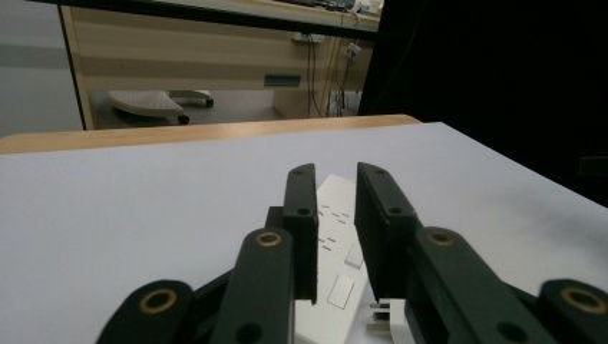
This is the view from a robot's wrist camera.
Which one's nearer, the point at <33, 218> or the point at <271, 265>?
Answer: The point at <271, 265>.
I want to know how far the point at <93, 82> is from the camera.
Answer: 120 centimetres.
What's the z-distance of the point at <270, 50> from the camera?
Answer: 146 centimetres.
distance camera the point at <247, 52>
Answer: 141 centimetres.
